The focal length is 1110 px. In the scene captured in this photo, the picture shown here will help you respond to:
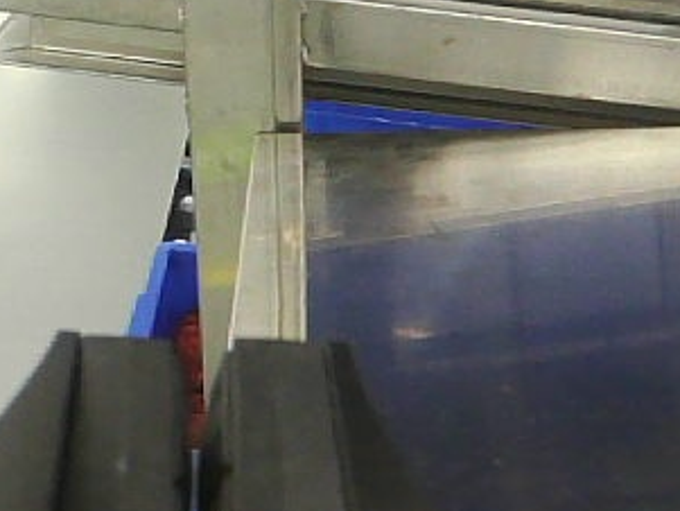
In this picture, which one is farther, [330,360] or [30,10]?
[30,10]

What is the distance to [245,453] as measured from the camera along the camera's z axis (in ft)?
0.311

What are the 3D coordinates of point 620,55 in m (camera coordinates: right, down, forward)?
(0.148, -0.108, 0.623)

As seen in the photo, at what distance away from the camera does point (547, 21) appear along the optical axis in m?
0.615

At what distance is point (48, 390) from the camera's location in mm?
102

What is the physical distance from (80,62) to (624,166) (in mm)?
307

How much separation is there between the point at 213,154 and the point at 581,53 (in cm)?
20.4

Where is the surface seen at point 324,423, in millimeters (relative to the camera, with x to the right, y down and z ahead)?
(-1, 15, 100)

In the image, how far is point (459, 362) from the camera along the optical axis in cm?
40.1

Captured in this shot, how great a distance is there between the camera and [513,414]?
0.381 meters

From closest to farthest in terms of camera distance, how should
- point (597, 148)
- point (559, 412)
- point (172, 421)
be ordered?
point (172, 421) < point (559, 412) < point (597, 148)

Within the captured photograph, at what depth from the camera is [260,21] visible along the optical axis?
587 millimetres

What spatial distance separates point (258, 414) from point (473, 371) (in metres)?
0.302

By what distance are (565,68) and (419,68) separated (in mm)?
78

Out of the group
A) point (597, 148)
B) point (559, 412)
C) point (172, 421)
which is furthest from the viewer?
point (597, 148)

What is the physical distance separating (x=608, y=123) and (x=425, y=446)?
0.326 meters

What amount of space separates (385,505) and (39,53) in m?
0.609

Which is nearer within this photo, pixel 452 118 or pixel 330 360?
pixel 330 360

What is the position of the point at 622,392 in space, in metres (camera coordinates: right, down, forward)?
(0.092, 0.044, 0.398)

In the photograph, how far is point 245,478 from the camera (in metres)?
0.092

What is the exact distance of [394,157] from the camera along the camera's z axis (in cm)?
56.0

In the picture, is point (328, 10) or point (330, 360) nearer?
point (330, 360)

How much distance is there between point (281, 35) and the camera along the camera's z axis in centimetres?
59.2
